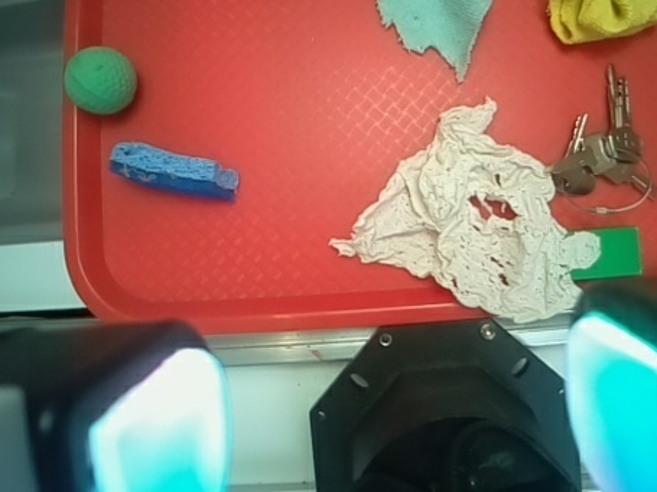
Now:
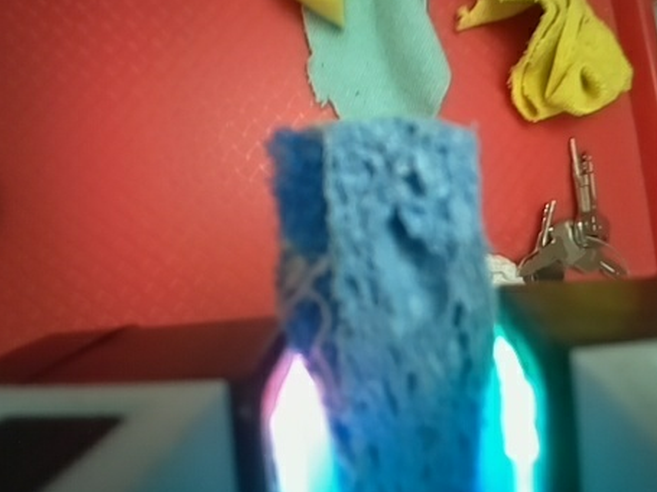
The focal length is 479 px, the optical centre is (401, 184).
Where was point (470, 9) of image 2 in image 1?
out of view
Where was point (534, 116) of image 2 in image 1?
[569, 38]
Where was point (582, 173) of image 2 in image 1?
[617, 95]
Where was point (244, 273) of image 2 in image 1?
[318, 154]
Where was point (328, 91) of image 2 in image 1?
[392, 15]
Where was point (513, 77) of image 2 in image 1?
[551, 5]
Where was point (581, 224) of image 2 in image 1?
[611, 137]
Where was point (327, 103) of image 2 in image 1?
[390, 24]
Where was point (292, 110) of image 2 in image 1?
[363, 30]
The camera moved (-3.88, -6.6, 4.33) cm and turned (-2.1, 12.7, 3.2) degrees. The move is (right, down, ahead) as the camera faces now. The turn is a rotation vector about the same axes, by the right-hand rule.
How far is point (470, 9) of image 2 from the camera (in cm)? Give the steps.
Match in image 1: out of view, so can't triangulate
Depth by eye ≈ 25.8 cm
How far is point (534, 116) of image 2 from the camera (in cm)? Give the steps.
Match in image 1: (569, 38)
Lens distortion: small
Corrected for the turn = (569, 38) rotated by (2.1, -12.7, -3.2) degrees = (450, 20)
Parallax in y = 20 - 116 = -96 px
Pixels from centre = 20 - 184 = -164 px
Depth = (focal length · move down - pixels from centre · move ahead) / parallax = (479 · (-6.6) - (-164) · 4.33) / (-96) = (-3161.4 - (-710.12)) / (-96) = -2451.28 / (-96) = 25.5 cm
